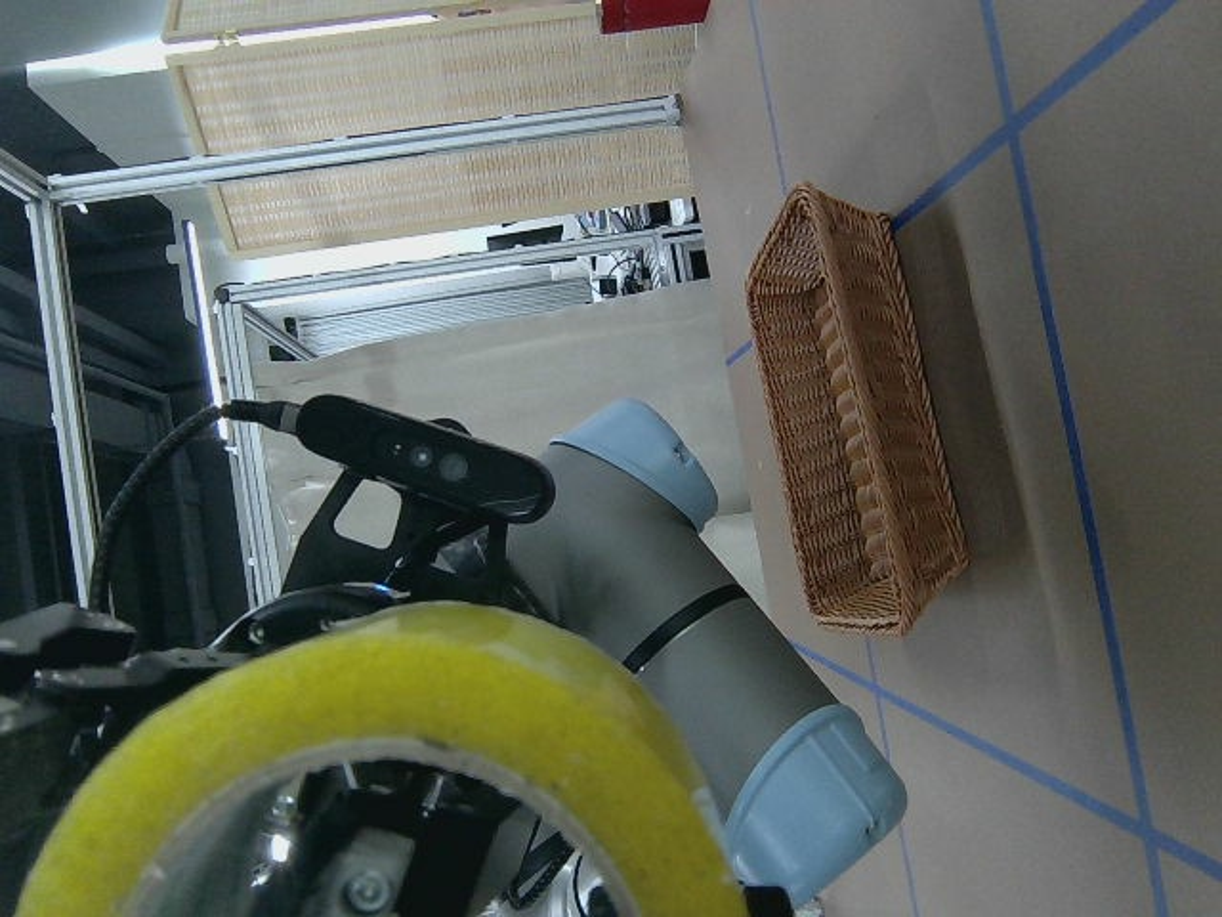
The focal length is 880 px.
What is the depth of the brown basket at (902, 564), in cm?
62.5
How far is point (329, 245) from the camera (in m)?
1.83
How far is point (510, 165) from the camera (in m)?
1.78
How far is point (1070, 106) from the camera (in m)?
0.44
